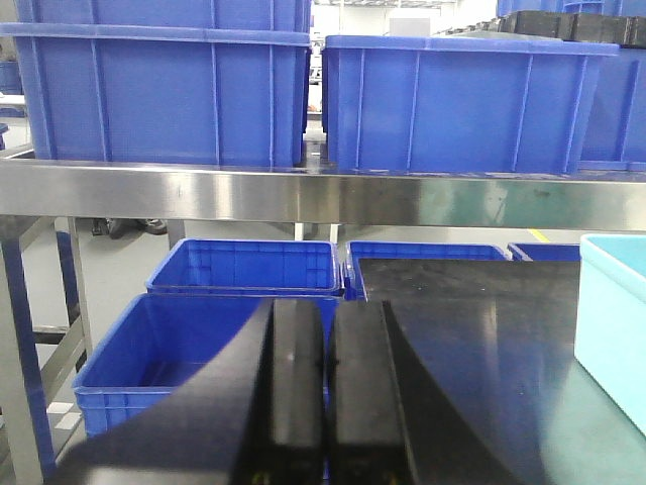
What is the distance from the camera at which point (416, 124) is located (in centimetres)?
63.2

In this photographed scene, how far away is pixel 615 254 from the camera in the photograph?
0.403 meters

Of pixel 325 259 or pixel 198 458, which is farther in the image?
pixel 325 259

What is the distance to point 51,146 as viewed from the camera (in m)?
0.607

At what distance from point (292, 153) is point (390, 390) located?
1.817 ft

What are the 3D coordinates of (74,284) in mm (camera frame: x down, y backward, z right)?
(172, -1349, -635)

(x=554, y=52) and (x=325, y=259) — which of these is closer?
(x=554, y=52)

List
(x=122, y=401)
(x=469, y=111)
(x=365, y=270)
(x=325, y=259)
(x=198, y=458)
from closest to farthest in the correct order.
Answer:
(x=198, y=458), (x=365, y=270), (x=469, y=111), (x=122, y=401), (x=325, y=259)

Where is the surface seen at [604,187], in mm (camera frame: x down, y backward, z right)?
(-38, -588, 341)

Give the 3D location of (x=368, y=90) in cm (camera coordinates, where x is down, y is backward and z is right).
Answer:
(-16.0, -61.7, 7.1)

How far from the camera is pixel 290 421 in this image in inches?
3.35

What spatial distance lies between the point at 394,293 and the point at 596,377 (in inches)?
7.81

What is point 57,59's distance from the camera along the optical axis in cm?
58.2

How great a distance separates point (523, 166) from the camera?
0.652 metres

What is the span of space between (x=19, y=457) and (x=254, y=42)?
2.114ft

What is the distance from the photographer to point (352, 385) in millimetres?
87

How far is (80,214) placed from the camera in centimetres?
58.2

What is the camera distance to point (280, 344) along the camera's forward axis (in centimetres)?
10.4

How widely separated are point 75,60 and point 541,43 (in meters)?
0.546

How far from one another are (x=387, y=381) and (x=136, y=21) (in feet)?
1.942

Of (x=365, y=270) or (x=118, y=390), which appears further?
(x=118, y=390)

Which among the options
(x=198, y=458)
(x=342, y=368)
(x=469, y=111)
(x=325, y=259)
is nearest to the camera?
(x=198, y=458)

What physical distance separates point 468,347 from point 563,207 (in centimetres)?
26.3
